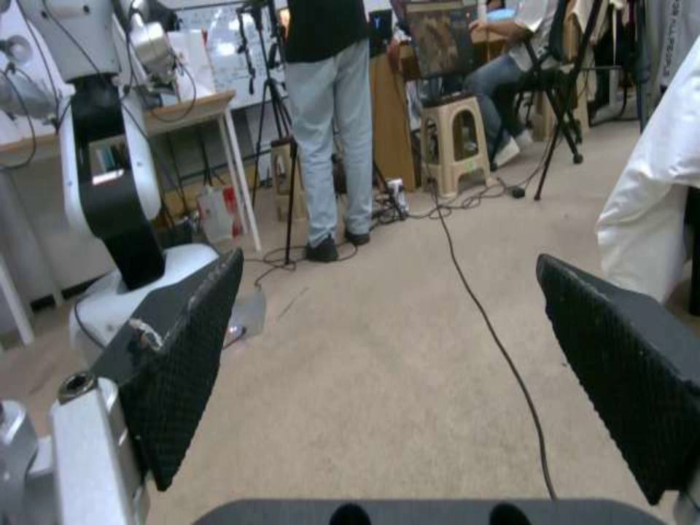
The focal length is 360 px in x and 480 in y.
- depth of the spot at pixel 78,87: 1.31 metres
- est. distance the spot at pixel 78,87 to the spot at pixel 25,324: 1.45 metres
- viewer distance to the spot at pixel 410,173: 2.44 metres
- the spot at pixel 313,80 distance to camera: 1.53 metres
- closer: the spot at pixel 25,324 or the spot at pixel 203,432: the spot at pixel 203,432
